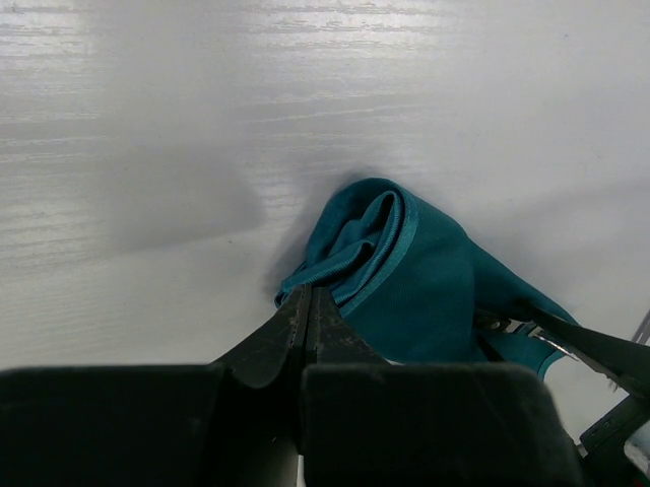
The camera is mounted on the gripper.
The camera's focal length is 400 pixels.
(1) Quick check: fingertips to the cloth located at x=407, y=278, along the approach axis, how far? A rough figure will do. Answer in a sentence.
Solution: Measured along the approach axis, the fingertips are short of the cloth located at x=407, y=278 by 3 cm.
